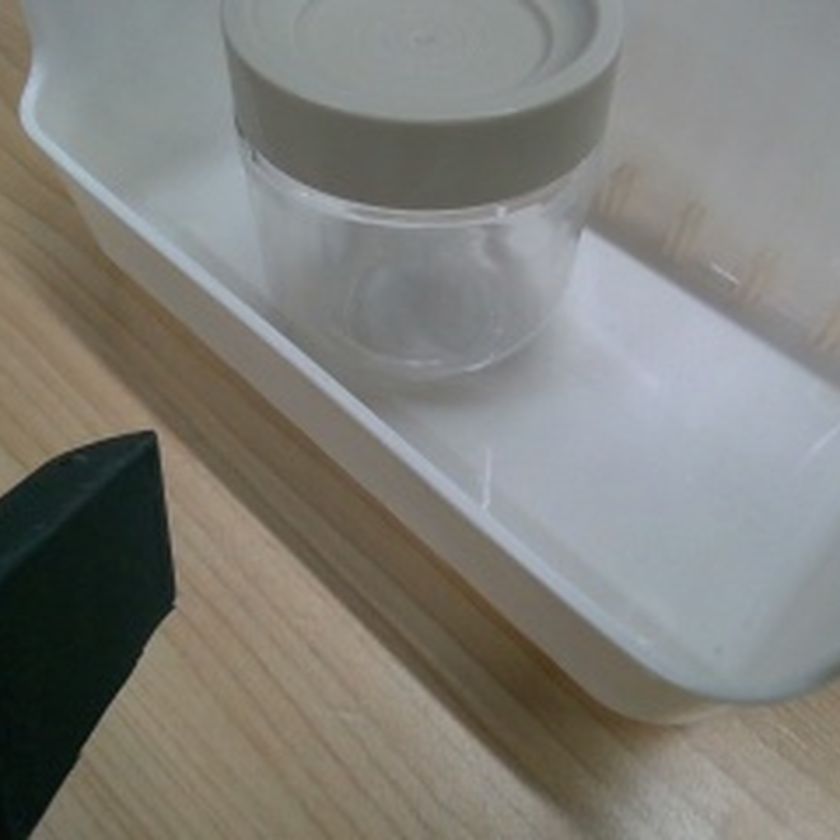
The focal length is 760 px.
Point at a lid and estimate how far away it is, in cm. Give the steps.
Position in the image: (425, 103)
Endpoints: (236, 105), (607, 105)
Apparent size = 607 - 236 = 371 px
Actual size ~ 6.9 cm
Depth = focal length * actual size / apparent size = 760 * 6.9 / 371 = 14.1 cm
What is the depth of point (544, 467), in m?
0.194
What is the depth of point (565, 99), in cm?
13.4
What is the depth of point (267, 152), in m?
0.145
